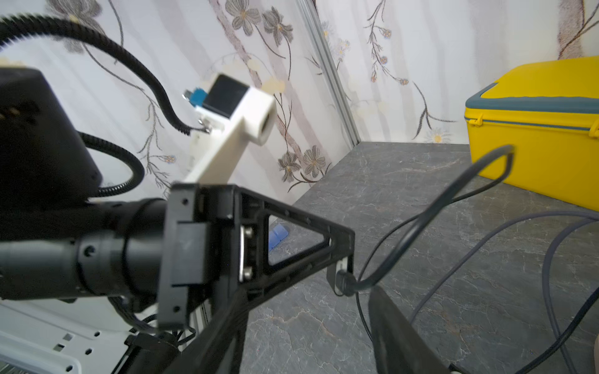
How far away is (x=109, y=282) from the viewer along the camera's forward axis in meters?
0.12

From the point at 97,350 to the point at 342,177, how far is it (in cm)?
61.5

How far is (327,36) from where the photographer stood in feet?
2.32

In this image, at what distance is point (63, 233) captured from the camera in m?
0.12

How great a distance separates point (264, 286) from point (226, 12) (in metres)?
0.69

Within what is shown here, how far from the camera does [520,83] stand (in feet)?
1.18

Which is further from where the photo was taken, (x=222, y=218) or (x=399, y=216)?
(x=399, y=216)

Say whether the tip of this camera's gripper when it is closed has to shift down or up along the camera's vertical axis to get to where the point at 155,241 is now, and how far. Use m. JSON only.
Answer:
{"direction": "up", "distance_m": 0.018}

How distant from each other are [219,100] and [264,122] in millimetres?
34

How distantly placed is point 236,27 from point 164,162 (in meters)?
0.40

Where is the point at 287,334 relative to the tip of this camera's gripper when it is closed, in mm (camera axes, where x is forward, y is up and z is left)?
(278, -203, 30)

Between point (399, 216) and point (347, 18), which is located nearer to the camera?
point (399, 216)

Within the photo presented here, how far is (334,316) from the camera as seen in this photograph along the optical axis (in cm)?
36.0

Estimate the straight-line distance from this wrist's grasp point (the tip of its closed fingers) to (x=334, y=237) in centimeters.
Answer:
5.1

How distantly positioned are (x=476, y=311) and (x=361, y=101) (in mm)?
642

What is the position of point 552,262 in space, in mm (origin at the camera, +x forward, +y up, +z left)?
(283, -102, -334)

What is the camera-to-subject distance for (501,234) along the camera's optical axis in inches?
13.33

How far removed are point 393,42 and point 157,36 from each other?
60.0 cm

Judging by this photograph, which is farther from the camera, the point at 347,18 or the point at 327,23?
the point at 327,23

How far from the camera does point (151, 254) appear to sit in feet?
0.39

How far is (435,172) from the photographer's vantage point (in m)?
0.52

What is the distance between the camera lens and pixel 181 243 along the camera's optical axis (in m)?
0.10

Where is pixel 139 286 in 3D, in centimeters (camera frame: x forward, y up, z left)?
(12.3, -5.7, 9.6)

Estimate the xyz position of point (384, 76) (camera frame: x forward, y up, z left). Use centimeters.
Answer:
(64.6, 30.0, -24.7)

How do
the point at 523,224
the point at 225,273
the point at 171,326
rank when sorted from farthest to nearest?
the point at 523,224
the point at 225,273
the point at 171,326

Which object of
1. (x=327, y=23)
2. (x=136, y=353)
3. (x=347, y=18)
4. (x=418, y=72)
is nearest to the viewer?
(x=136, y=353)

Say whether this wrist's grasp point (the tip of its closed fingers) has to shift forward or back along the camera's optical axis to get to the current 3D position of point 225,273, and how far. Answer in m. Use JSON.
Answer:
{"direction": "forward", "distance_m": 0.018}
